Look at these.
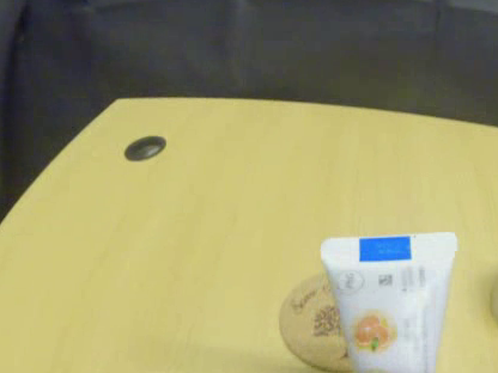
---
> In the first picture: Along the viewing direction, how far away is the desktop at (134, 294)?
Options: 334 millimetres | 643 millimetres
334 millimetres
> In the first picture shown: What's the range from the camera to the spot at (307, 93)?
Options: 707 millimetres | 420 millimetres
707 millimetres
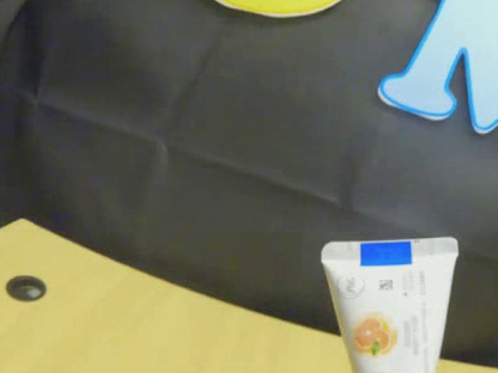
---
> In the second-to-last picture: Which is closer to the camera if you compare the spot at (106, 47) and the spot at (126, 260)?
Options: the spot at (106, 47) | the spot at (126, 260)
the spot at (126, 260)
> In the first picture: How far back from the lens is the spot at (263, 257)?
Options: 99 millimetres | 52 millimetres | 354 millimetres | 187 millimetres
354 millimetres
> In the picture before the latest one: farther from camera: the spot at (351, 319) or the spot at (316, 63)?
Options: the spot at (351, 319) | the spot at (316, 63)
the spot at (316, 63)
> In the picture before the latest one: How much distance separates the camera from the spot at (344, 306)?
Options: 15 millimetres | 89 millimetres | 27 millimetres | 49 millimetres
89 millimetres
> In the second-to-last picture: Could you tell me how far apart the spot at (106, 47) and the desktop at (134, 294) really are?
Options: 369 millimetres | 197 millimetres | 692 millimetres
692 millimetres
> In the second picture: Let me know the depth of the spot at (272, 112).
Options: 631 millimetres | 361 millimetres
631 millimetres
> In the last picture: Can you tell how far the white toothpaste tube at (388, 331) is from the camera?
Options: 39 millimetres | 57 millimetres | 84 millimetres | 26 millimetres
84 millimetres
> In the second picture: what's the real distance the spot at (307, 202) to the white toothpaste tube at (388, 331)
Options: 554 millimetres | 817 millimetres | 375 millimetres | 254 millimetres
554 millimetres
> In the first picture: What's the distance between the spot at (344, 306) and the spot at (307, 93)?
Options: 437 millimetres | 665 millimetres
665 millimetres
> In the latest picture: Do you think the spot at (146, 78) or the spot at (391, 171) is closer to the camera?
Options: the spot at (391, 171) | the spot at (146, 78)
the spot at (391, 171)
